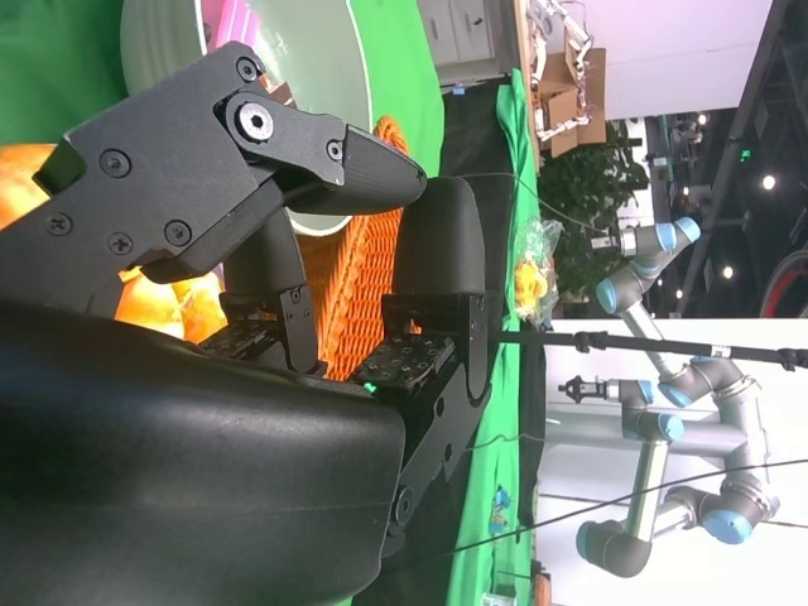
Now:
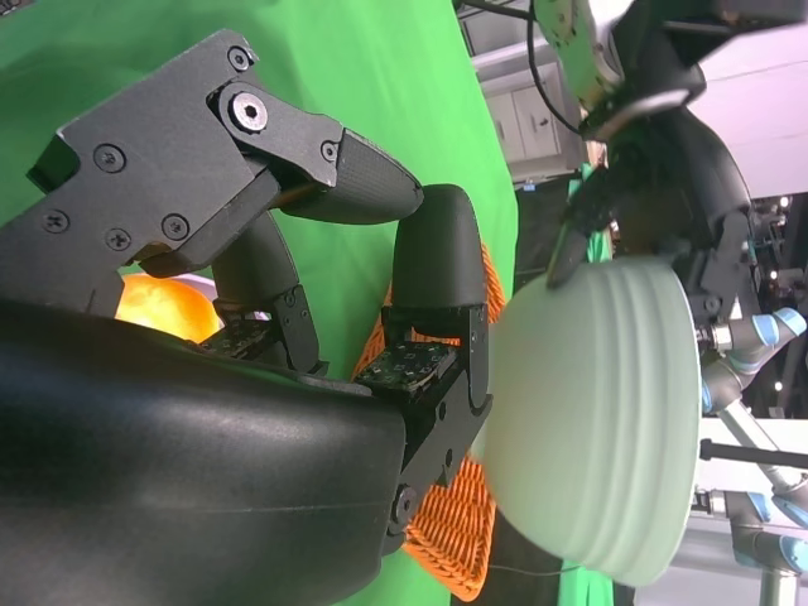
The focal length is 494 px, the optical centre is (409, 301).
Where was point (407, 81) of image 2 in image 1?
out of view
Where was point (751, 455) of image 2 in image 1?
[640, 344]
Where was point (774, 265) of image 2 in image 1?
[687, 182]
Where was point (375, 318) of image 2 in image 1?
hidden
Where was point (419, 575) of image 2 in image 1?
hidden
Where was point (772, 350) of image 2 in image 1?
[670, 255]
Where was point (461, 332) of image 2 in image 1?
moved
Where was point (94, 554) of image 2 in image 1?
on the gripper
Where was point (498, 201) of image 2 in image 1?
[423, 101]
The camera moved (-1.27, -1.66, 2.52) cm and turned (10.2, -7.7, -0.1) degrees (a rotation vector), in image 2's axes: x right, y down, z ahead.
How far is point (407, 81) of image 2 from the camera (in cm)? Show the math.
In image 1: out of view, so can't triangulate
Depth ≈ 56.8 cm
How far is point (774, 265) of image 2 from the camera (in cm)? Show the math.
In image 1: (687, 182)
Lens distortion: small
Without the rotation = (687, 182) rotated by (-10.2, 7.7, 0.1) degrees = (773, 266)
Disparity in x = 773 − 774 = -1 px, too small to triangulate
Depth ≈ 489.1 cm
